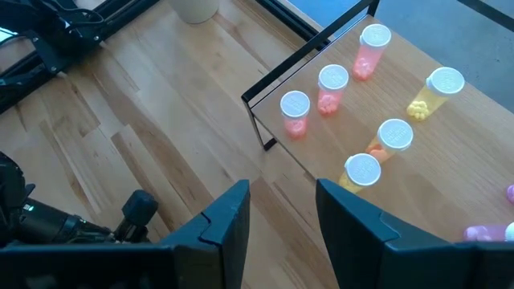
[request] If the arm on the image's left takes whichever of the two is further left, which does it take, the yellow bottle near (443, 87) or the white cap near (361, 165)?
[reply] The white cap.
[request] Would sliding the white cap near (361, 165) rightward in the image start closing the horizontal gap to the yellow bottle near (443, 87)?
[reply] Yes.
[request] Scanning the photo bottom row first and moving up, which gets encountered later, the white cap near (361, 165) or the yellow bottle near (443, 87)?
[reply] The yellow bottle.
